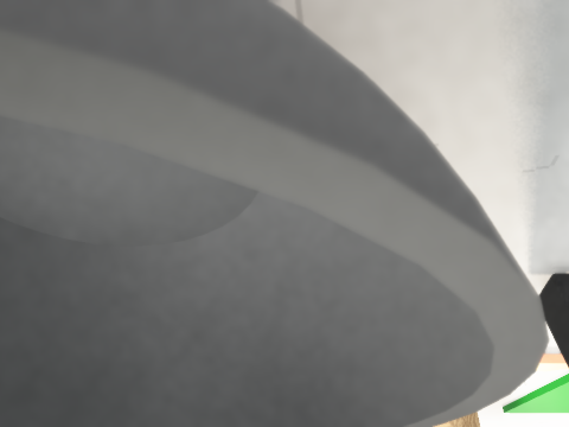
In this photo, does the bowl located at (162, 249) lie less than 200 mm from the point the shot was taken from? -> Yes.
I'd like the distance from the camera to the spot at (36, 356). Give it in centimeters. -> Roughly 7.4 cm.
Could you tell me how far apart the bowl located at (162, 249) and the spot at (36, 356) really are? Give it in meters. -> Roughly 0.026 m.
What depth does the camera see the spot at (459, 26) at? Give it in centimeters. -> Roughly 4.8 cm.
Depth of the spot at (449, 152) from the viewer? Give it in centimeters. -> Roughly 6.4 cm.
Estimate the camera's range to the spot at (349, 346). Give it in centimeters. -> Roughly 6.2 cm.
